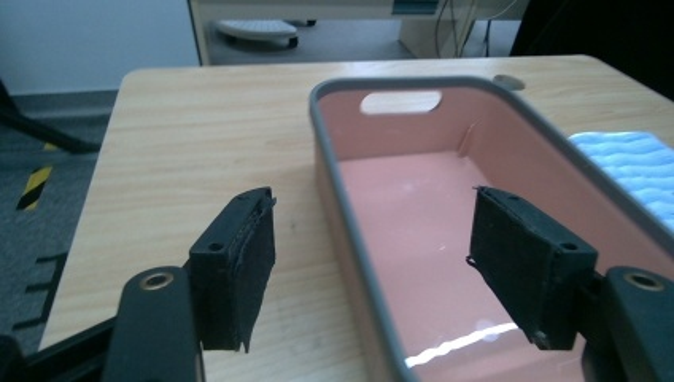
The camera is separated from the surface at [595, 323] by 63mm.
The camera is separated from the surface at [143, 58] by 1256mm.
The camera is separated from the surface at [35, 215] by 1325mm.
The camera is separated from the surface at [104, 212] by 291mm.
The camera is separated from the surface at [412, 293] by 261mm.
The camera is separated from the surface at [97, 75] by 1239mm.
